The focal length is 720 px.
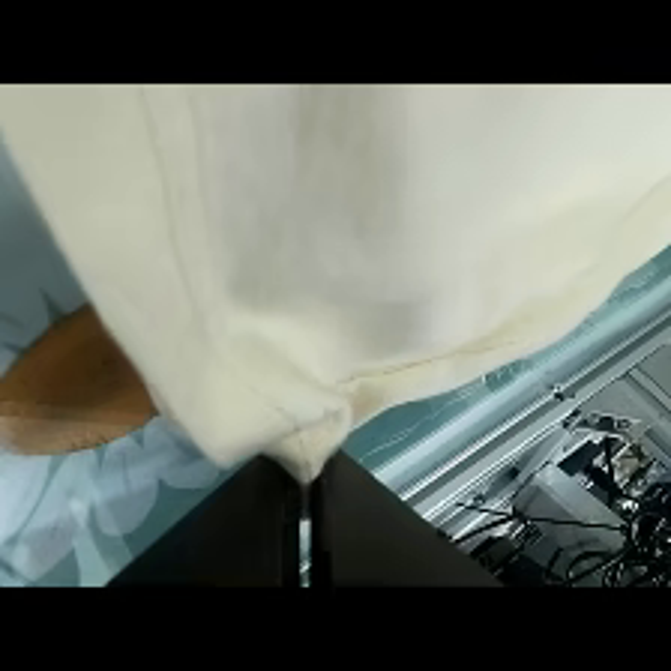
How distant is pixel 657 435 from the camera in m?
0.38

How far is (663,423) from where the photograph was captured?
373 mm
